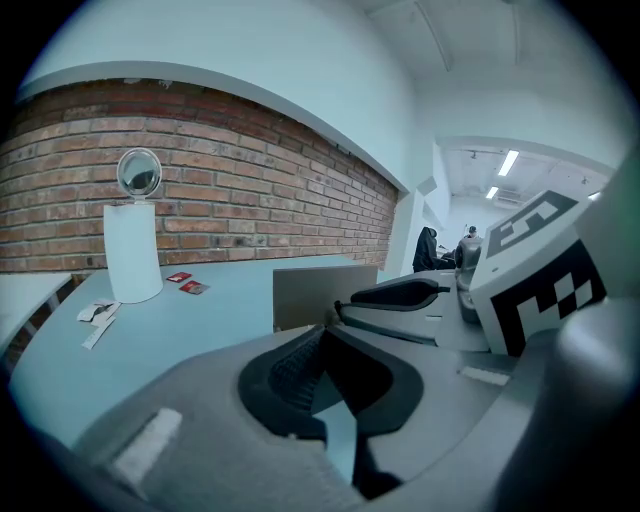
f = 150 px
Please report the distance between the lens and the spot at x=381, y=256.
Around 150.2 centimeters.
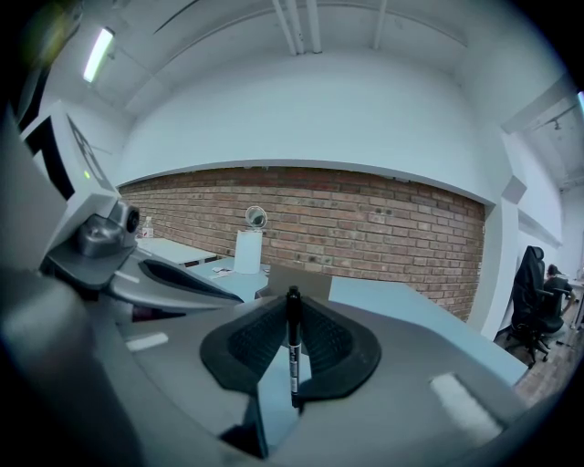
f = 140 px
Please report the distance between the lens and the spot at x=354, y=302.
Around 47.5 centimeters.
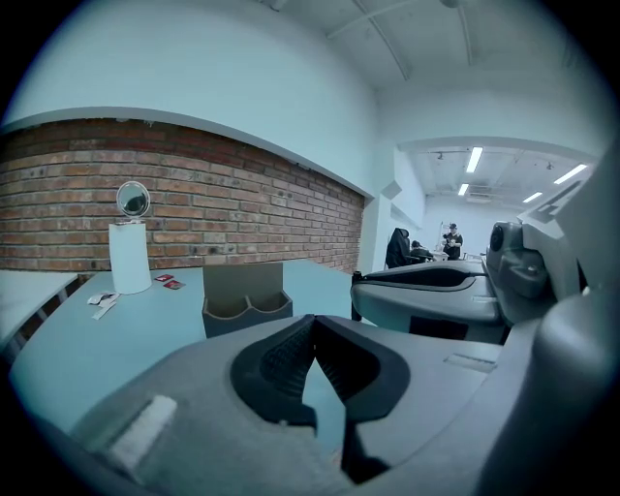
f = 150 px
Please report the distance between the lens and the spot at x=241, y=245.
Around 75.5 centimeters.
